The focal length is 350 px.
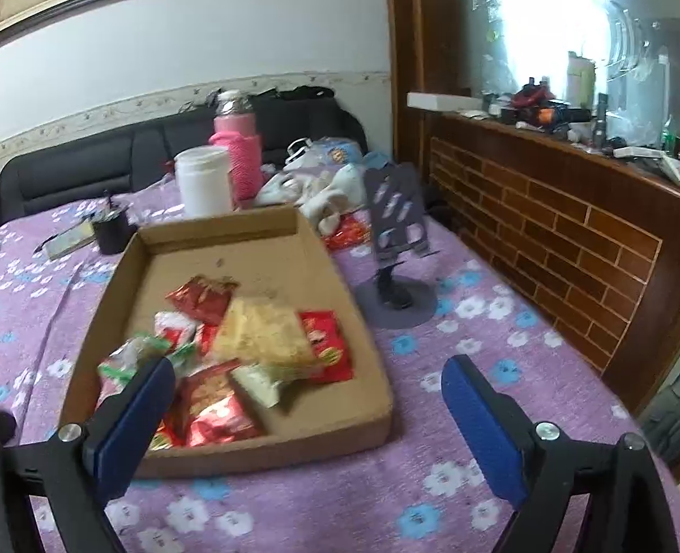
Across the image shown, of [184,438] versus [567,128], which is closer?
[184,438]

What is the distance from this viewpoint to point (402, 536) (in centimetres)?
14.5

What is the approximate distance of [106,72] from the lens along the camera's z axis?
121.0 centimetres

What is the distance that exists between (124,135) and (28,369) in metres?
1.44

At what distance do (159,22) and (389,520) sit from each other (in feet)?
6.32

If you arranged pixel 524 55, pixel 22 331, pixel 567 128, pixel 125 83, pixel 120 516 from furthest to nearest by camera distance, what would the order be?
pixel 125 83 → pixel 524 55 → pixel 567 128 → pixel 22 331 → pixel 120 516

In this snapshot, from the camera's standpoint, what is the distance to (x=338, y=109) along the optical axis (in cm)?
151.9

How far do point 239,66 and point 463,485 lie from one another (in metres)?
1.80

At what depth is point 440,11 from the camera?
110.5cm

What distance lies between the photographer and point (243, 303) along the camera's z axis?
0.28m

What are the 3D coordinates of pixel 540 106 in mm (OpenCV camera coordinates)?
(600, -480, 803)

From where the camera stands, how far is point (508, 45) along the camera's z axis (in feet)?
3.15

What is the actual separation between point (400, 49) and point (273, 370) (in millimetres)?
1659

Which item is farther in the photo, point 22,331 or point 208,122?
point 208,122

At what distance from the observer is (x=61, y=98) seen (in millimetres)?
1171

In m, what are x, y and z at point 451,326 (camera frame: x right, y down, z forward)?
(0.100, 0.045, 0.297)

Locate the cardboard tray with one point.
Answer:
[371,331]

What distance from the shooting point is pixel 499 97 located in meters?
1.03
